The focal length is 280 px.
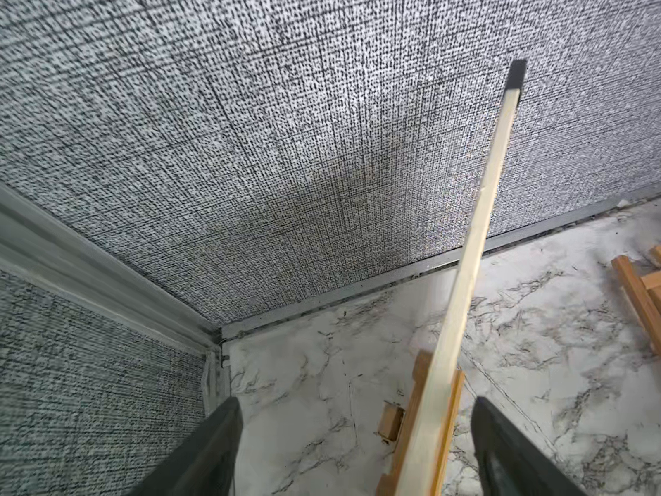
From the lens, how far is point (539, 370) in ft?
1.230

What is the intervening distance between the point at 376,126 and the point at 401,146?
0.148 ft

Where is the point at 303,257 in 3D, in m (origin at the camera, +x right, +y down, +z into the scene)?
(-0.039, 0.015, 0.432)

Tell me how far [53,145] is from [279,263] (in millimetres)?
259

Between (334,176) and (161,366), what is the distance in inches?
13.29

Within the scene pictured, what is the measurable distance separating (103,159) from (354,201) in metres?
0.257

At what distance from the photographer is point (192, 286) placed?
1.366 ft

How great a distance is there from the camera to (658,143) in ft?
1.414

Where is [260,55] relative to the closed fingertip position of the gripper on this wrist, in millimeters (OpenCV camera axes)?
(-61, -193, 130)

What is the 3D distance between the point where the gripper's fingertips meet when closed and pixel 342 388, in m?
0.345

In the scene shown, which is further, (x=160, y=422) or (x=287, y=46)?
(x=160, y=422)

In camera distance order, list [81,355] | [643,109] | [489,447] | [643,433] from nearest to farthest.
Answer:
[489,447], [81,355], [643,433], [643,109]

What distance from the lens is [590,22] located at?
26.3 cm

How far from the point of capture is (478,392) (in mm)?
375

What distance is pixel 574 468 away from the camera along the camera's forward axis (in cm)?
31.6

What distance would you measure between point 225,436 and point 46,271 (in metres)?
0.310

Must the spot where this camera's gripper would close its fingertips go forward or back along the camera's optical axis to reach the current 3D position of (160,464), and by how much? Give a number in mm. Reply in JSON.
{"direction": "back", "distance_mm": 27}

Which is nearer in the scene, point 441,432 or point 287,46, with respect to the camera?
point 441,432

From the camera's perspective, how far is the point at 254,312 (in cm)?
49.9

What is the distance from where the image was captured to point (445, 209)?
1.419 ft

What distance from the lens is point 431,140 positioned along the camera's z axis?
0.331 m

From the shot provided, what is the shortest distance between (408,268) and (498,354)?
183 millimetres

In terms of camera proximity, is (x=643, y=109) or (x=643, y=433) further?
(x=643, y=109)

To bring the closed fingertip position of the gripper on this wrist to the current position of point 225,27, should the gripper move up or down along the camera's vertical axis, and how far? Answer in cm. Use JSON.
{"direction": "up", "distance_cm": 19.9}

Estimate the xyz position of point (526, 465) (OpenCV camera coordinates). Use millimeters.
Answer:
(45, 47, 59)

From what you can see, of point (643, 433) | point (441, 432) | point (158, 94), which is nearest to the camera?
point (441, 432)

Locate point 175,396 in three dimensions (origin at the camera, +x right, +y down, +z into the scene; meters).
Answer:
(-0.217, 0.197, 0.405)
